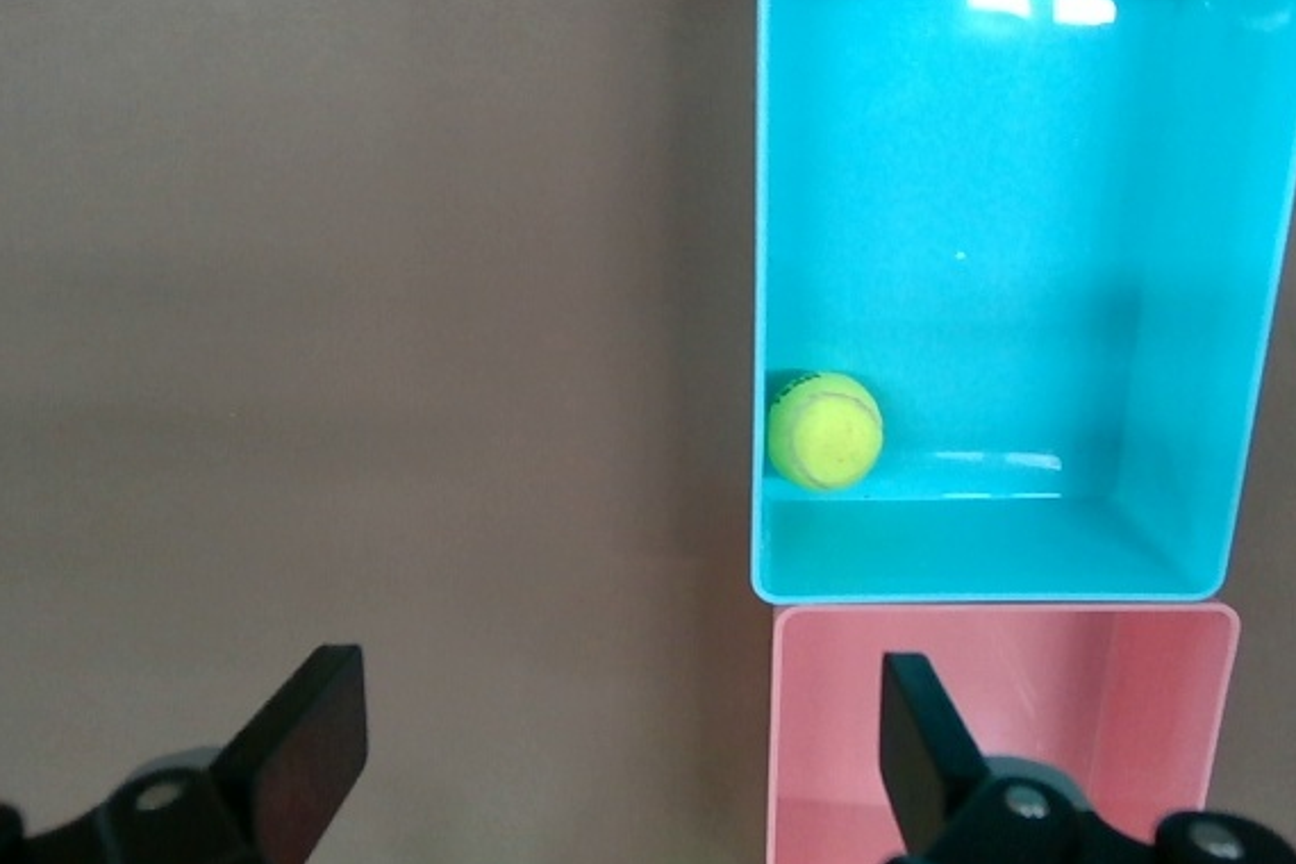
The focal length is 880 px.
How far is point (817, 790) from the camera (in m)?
0.603
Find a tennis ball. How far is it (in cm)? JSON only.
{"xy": [826, 426], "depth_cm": 47.3}
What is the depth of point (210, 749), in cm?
59.9
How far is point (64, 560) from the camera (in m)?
0.560
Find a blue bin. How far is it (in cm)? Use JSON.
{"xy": [1033, 126], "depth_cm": 48.5}
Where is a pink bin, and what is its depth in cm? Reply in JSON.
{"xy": [1108, 694], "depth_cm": 57.7}
